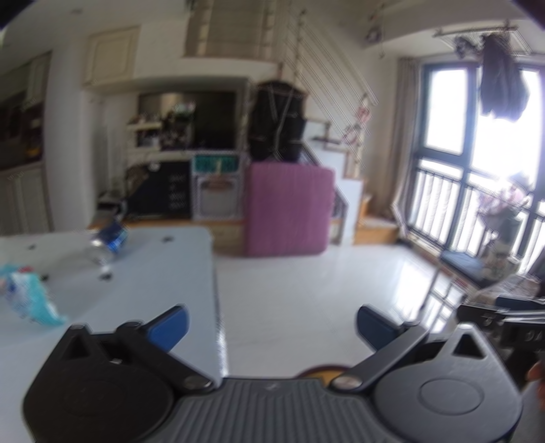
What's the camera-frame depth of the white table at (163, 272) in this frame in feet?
1.4
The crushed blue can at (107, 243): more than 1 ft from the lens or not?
yes
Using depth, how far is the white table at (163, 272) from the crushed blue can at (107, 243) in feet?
0.4
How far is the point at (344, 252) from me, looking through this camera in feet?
7.7
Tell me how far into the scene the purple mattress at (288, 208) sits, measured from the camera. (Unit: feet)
6.5
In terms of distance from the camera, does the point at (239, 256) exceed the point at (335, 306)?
yes
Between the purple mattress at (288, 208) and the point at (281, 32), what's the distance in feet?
5.0
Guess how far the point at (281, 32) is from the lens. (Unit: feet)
5.0
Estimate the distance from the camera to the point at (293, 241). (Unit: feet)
6.9
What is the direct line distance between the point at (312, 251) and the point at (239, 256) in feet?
2.1
